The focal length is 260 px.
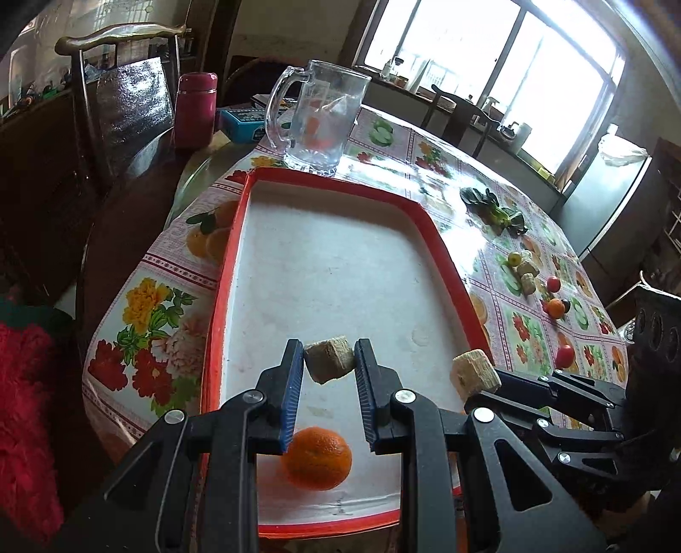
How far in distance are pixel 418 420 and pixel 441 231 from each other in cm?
32.4

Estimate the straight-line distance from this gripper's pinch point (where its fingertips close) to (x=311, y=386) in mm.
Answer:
45

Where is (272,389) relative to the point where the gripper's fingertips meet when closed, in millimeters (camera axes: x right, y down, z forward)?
(-19, 4, -46)

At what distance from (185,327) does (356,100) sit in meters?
0.305

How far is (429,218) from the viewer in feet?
0.937

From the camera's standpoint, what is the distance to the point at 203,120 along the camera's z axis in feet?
1.087

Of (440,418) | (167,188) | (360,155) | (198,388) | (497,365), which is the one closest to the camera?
(440,418)

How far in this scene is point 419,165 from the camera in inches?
17.58

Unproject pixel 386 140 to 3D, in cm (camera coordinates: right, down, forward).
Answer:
(11.3, -26.8, 44.7)

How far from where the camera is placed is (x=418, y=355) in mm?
197

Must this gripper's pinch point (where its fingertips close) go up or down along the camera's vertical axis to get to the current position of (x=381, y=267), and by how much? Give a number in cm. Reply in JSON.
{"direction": "up", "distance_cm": 4.6}

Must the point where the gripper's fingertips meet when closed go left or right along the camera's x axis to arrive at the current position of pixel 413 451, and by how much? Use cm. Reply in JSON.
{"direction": "right", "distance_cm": 2.3}

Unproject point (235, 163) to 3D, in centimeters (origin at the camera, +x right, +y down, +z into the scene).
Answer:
(-12.2, -15.3, 30.9)

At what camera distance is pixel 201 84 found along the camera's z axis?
28.4 cm

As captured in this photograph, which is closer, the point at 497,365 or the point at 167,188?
the point at 497,365

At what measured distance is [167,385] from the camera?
132mm

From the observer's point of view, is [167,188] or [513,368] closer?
[513,368]

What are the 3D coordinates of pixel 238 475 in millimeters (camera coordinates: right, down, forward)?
(-21, 47, 47)

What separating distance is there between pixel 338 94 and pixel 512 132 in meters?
1.723

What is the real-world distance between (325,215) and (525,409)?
0.249m

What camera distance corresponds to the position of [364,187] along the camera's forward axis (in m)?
0.285

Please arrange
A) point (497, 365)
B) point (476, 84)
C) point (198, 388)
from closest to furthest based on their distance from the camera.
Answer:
1. point (198, 388)
2. point (497, 365)
3. point (476, 84)

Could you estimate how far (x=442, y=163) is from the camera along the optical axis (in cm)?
47.2

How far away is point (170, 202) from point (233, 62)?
1767 millimetres

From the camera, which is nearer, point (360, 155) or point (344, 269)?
point (344, 269)

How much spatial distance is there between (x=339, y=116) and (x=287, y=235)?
0.174 meters

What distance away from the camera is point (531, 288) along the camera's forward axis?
0.309 meters
